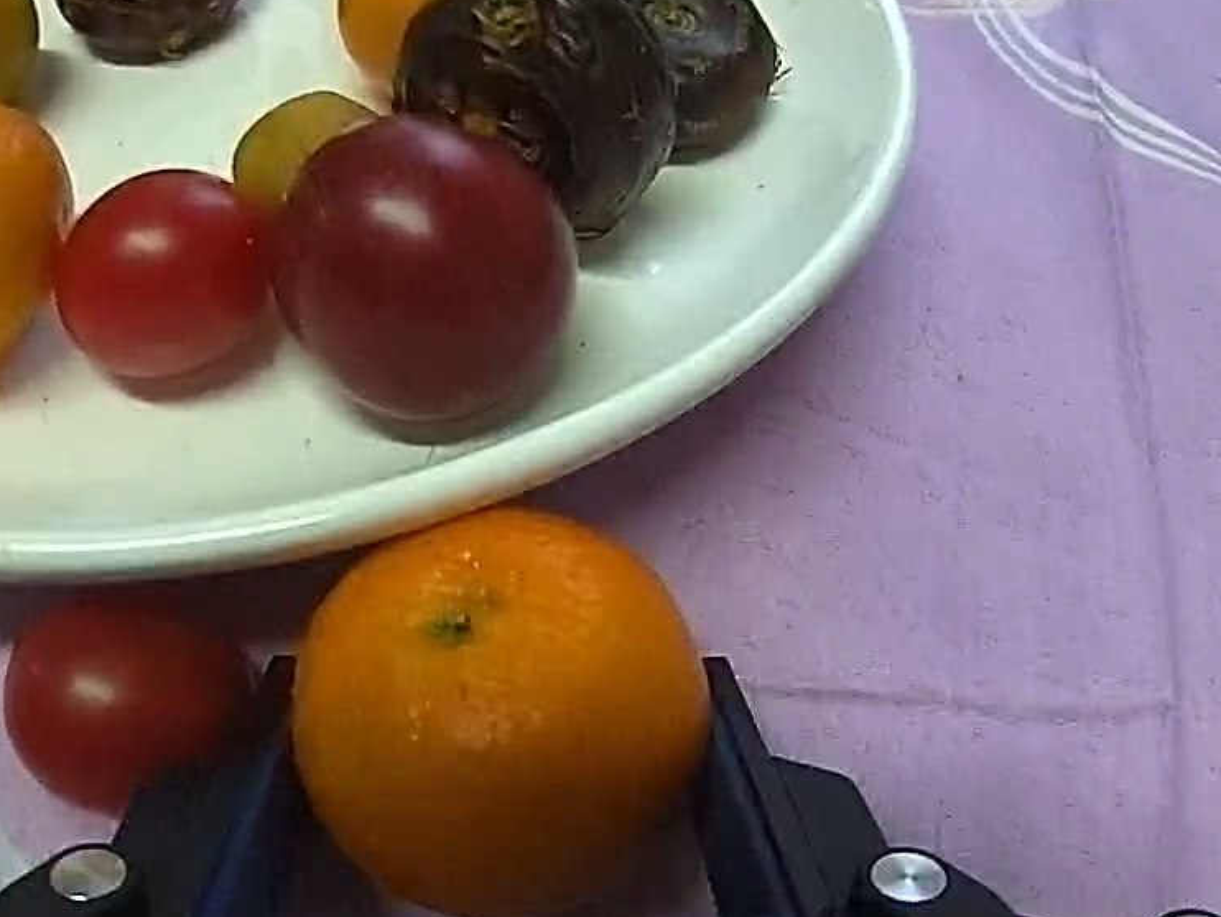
Give your best guess for how wide the mandarin located at (499, 707) is. Report lengths in mm.
Answer:
42 mm
Tell me the distance from the viewpoint to the red cherry tomato located at (120, 698). Report lengths in mm.
Answer:
103 mm
